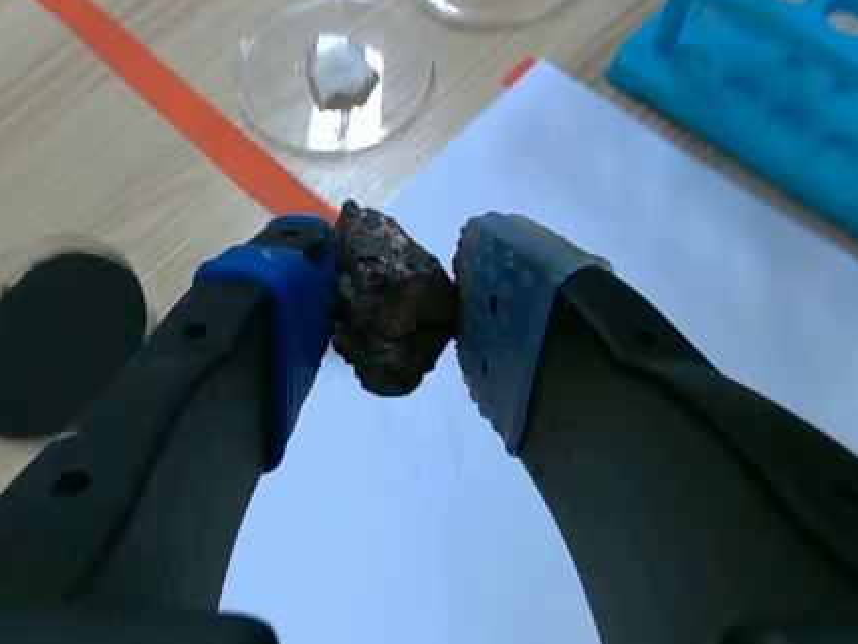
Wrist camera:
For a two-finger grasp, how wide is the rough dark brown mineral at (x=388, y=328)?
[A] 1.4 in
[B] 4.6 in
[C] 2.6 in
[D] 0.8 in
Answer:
[D]
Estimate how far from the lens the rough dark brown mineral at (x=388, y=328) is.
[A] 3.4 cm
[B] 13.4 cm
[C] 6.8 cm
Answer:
[B]
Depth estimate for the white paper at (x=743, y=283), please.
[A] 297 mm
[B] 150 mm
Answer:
[A]
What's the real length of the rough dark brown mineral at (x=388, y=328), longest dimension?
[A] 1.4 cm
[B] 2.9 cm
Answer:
[B]
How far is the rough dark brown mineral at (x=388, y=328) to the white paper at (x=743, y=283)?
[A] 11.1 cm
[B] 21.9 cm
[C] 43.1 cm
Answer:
[B]
